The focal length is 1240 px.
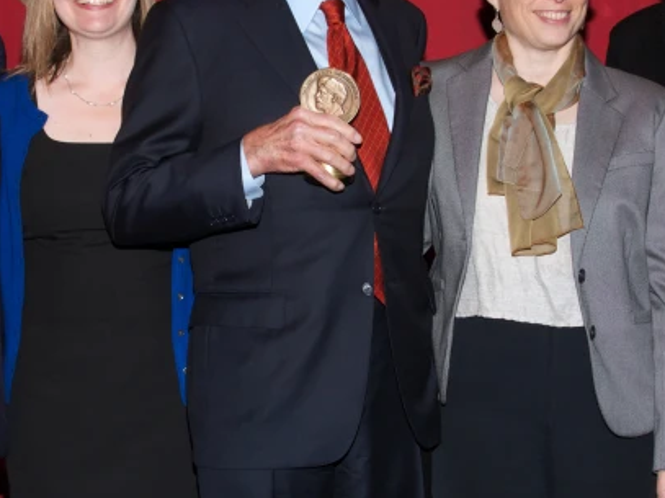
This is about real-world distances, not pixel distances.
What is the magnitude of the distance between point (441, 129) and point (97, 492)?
3.88 feet

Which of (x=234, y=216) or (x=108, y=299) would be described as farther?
(x=108, y=299)

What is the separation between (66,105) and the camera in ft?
9.94

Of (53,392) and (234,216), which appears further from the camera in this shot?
(53,392)

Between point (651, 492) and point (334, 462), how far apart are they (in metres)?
0.71

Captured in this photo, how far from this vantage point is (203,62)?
2.52 meters

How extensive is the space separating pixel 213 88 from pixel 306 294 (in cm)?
46

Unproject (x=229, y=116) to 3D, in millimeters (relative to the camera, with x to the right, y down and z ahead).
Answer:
(-210, -270, 2513)

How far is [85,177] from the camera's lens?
2901 mm

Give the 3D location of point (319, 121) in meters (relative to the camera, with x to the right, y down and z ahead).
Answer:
(-0.02, -0.23, 2.24)

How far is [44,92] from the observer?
306cm

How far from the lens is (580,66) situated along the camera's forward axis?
278 centimetres

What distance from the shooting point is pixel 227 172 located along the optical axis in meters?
2.37

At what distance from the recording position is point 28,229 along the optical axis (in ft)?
9.62

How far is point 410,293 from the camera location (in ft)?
8.60

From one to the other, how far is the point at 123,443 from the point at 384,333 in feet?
2.47

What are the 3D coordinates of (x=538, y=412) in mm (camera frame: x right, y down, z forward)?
(432, 343, 2628)

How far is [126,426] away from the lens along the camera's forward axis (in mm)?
2941

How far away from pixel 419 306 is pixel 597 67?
68 cm

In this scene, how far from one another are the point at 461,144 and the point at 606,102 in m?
0.33
